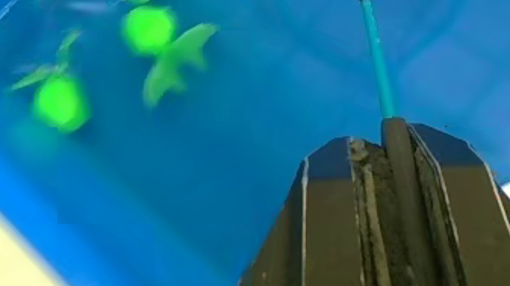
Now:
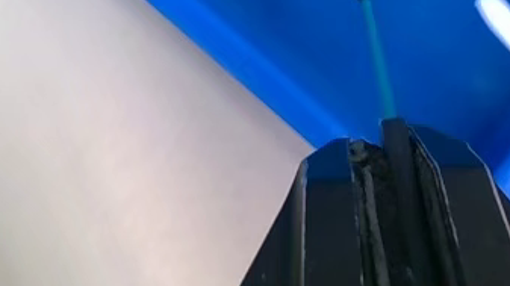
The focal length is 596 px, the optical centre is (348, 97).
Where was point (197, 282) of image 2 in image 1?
out of view
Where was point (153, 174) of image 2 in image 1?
out of view
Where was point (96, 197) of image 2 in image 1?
out of view
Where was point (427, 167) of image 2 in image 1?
on the gripper
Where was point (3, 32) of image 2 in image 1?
out of view
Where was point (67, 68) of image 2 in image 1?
out of view
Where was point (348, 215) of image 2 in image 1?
on the gripper
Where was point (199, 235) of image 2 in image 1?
out of view
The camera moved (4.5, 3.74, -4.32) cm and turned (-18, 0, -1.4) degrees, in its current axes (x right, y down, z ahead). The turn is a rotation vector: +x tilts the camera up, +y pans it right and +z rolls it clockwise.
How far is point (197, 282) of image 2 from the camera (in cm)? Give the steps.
In image 1: out of view, so can't triangulate
Depth by eye ≈ 22.1 cm
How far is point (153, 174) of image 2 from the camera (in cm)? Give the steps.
In image 1: out of view, so can't triangulate
Depth by eye ≈ 22.8 cm
